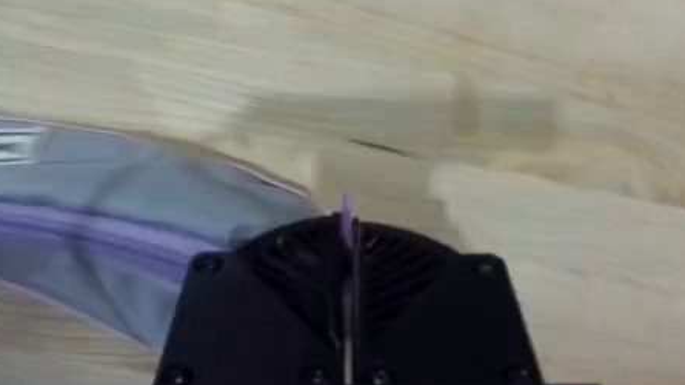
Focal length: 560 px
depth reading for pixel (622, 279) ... 11.9 inches
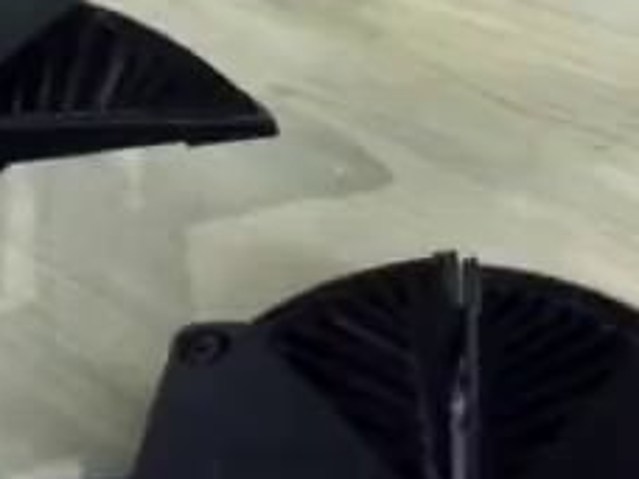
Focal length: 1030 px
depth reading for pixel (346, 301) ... 6.3 inches
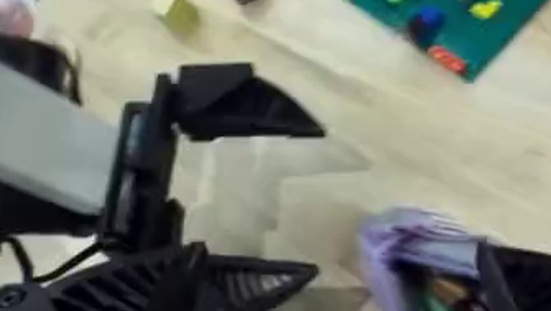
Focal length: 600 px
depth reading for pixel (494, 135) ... 16.9 inches
